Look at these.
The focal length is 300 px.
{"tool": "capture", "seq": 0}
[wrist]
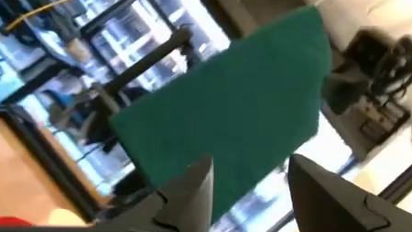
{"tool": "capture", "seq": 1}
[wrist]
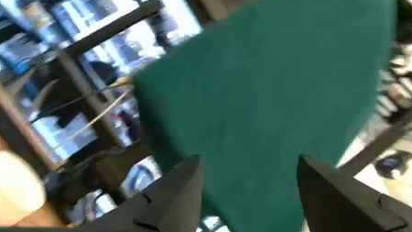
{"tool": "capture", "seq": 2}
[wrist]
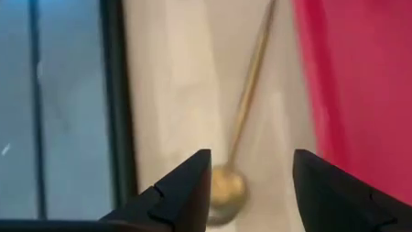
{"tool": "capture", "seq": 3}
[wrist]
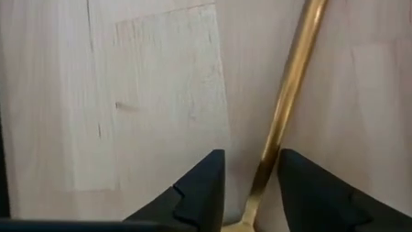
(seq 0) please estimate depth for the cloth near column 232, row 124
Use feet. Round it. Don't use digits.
one foot

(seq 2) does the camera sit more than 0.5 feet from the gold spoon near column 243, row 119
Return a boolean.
true

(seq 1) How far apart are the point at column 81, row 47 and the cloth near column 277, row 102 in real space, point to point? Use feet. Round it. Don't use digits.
three feet

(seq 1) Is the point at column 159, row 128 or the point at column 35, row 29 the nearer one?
the point at column 159, row 128

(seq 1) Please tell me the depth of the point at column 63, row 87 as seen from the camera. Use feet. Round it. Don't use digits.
three feet

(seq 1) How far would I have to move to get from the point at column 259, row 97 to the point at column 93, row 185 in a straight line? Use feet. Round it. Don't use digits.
two feet

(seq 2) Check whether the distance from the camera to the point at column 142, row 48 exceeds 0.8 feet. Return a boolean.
true

